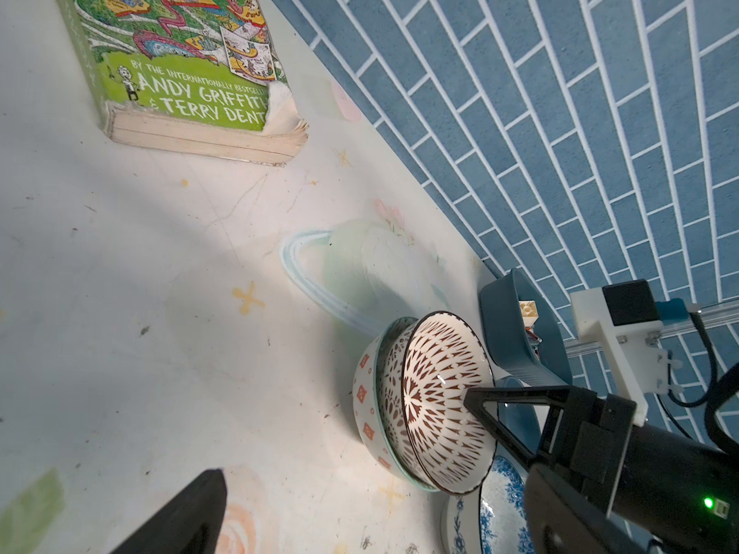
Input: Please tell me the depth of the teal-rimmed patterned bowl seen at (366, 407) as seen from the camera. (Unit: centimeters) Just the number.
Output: 20
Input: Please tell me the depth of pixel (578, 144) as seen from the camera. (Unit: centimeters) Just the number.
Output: 47
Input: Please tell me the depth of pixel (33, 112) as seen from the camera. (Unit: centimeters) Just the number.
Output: 16
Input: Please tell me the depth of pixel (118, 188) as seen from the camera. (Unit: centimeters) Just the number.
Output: 18
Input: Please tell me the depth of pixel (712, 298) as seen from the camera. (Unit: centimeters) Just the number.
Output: 67
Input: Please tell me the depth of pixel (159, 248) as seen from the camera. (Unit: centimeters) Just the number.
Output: 19
